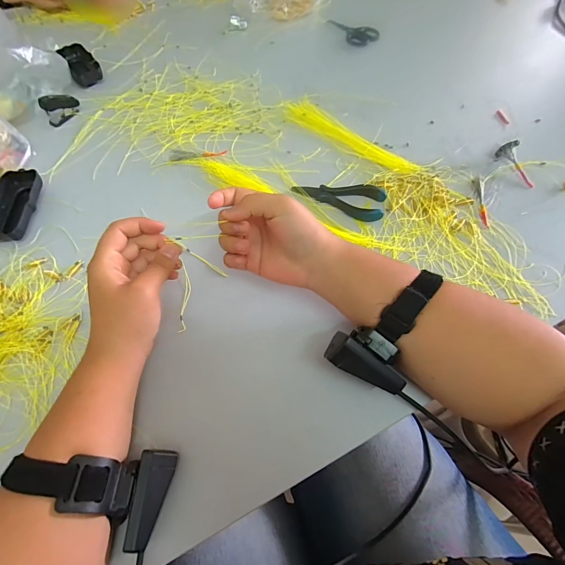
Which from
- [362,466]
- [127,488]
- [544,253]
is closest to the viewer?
[127,488]

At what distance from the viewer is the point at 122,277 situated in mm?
278

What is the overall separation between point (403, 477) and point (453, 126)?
51.7cm

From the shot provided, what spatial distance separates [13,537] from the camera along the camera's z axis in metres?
0.19

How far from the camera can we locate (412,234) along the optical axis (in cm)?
40.7

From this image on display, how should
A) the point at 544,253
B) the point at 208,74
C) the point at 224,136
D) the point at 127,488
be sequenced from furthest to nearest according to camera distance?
the point at 544,253
the point at 208,74
the point at 224,136
the point at 127,488

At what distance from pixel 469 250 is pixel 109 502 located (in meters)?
0.44

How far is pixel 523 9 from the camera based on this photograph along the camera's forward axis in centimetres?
69.6

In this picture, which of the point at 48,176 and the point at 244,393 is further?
the point at 48,176

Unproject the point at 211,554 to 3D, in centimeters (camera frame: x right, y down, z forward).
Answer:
(-8.9, 34.0, 38.2)

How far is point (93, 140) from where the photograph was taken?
1.605 feet

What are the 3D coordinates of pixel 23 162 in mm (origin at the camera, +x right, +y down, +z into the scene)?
(-381, -175, 454)

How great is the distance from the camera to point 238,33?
645mm

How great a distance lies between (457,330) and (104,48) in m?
0.78

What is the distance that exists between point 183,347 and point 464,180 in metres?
0.43

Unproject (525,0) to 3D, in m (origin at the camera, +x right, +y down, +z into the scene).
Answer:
(0.508, -0.591, 0.712)

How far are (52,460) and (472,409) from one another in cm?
33.3

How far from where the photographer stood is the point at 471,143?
1.620 feet

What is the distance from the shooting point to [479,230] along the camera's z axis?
16.14 inches

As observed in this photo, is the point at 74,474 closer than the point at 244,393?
Yes

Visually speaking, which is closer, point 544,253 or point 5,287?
point 5,287

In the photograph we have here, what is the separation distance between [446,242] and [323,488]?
0.37 metres

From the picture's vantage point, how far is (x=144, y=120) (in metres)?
0.51
